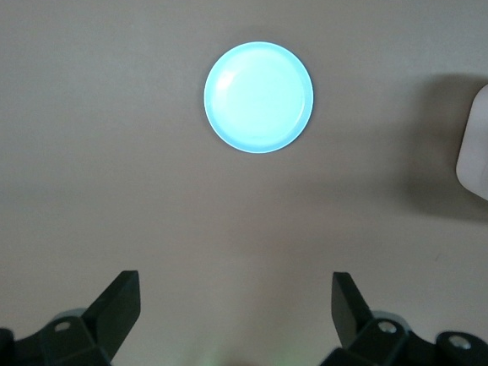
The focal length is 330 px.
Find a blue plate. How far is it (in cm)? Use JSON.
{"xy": [257, 89], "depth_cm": 56.4}
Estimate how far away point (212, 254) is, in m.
0.635
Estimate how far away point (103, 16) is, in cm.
55.3
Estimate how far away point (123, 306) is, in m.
0.134
